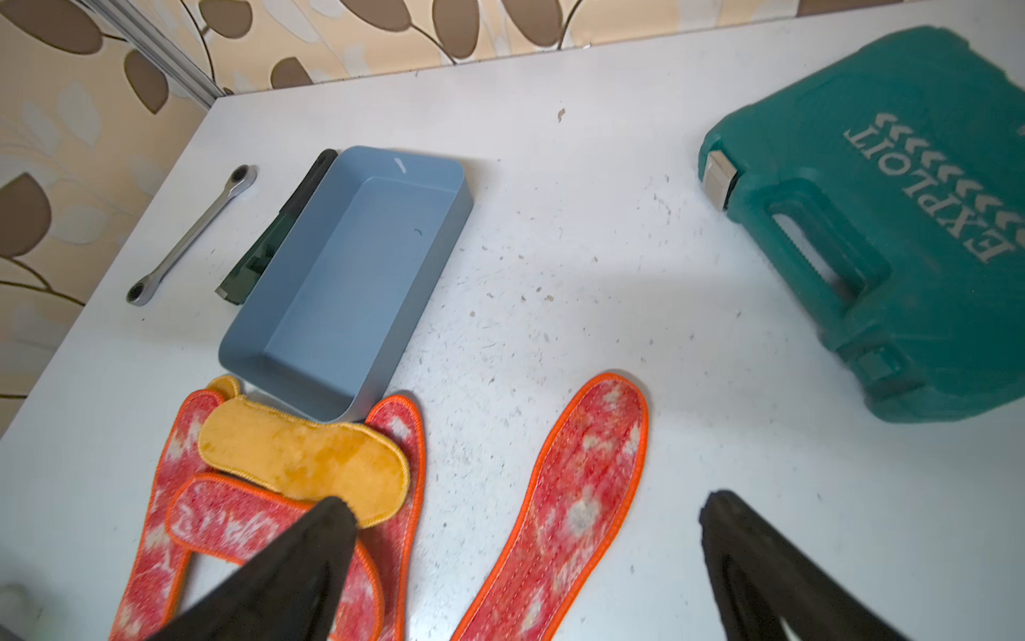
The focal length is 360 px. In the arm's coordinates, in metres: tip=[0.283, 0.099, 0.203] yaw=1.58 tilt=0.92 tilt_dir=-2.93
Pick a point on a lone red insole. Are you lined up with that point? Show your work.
Lone red insole: pixel (576, 500)
Where the gripper would land, going straight down: (587, 501)
Error right in the image ≈ -0.007 m
Error up in the image ≈ 0.001 m
Image right, in the arm's axes = (cos(yaw), sin(yaw)) = (cos(1.58), sin(1.58)) = (-0.009, 1.000)
Image up, in the arm's axes = (-sin(yaw), cos(yaw)) = (-1.000, -0.009)
Move = error right × image right + error up × image up = -0.007 × (-0.009, 1.000) + 0.001 × (-1.000, -0.009) = (-0.001, -0.007) m
Goal = tip + move = (0.283, 0.099) + (-0.001, -0.007) = (0.282, 0.092) m
Length of the move = √((-0.001)² + (-0.007)²) = 0.007 m
Lined up (within 0.02 m)? 0.007 < 0.02, so yes
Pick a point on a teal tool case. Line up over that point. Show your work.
Teal tool case: pixel (887, 222)
Where the gripper would land, going straight down: (587, 501)
Error right in the image ≈ 0.208 m
Error up in the image ≈ 0.155 m
Image right, in the arm's axes = (cos(yaw), sin(yaw)) = (cos(1.58), sin(1.58)) = (-0.009, 1.000)
Image up, in the arm's axes = (-sin(yaw), cos(yaw)) = (-1.000, -0.009)
Move = error right × image right + error up × image up = 0.208 × (-0.009, 1.000) + 0.155 × (-1.000, -0.009) = (-0.157, 0.207) m
Goal = tip + move = (0.283, 0.099) + (-0.157, 0.207) = (0.126, 0.306) m
Length of the move = √((-0.157)² + 0.207²) = 0.260 m
Lined up before the move (within 0.02 m)? 0.260 ≥ 0.02, so no
